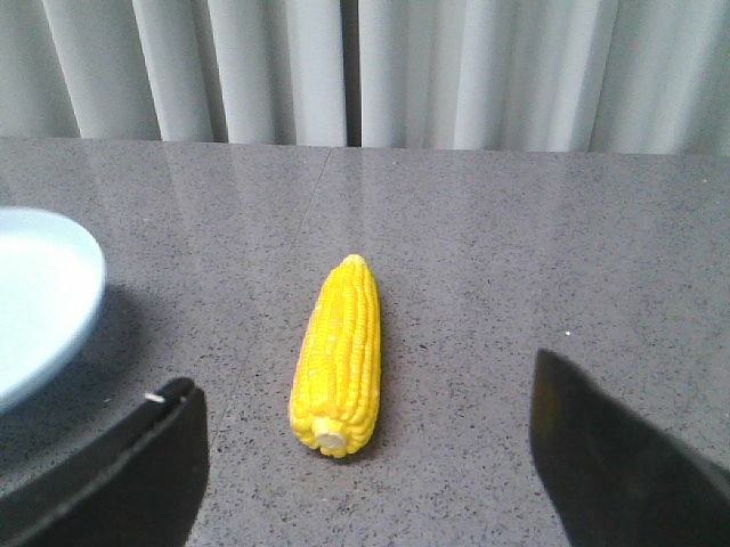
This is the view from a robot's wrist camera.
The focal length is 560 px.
For a grab at the centre of this view, which way should the robot correct to get the plate at (51,259), right or left?
left
If you cut the photo in half but wanted to keep the plate at (51,259), which half would you keep, right or left?
left
